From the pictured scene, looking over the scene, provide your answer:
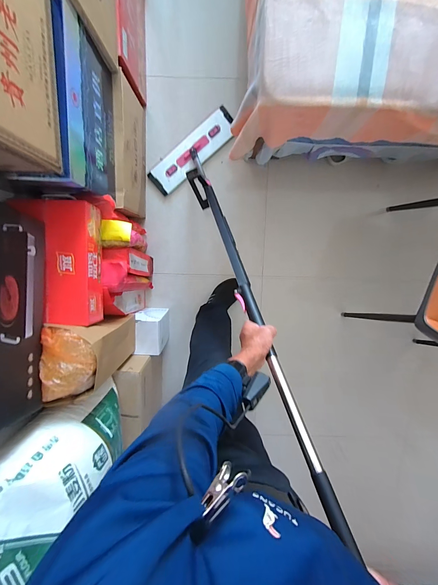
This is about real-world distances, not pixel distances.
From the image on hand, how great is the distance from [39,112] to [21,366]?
54.9 cm

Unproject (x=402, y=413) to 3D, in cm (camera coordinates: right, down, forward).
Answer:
(107.3, 70.7, 158.7)

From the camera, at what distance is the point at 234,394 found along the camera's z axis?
1.550 ft

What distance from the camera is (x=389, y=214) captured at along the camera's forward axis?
47.81 inches

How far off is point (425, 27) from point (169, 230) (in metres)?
0.979

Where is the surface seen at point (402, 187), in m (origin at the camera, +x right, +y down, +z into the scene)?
(0.780, -0.446, 1.154)

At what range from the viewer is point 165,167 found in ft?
3.758

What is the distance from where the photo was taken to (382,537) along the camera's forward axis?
58.14 inches

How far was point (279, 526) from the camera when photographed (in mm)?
218

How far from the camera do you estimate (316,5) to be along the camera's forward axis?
0.631m

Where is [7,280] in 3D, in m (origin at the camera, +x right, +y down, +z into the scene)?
(-0.467, -0.027, 0.598)

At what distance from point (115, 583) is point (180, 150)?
125.3 centimetres

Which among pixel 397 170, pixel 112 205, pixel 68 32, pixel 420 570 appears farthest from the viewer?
pixel 420 570

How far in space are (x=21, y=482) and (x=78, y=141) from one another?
79.3 centimetres

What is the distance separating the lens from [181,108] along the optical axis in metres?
1.768

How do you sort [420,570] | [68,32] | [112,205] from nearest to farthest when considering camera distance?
[68,32], [112,205], [420,570]

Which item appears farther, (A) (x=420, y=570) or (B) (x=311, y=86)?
(A) (x=420, y=570)

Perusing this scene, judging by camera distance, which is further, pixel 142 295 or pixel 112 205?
pixel 142 295

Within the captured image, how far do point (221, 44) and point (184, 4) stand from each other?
30.7 cm

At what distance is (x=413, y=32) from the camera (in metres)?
0.631

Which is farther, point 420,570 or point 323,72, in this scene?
point 420,570

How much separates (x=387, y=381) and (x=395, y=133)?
54.75 inches

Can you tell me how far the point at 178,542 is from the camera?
0.547ft
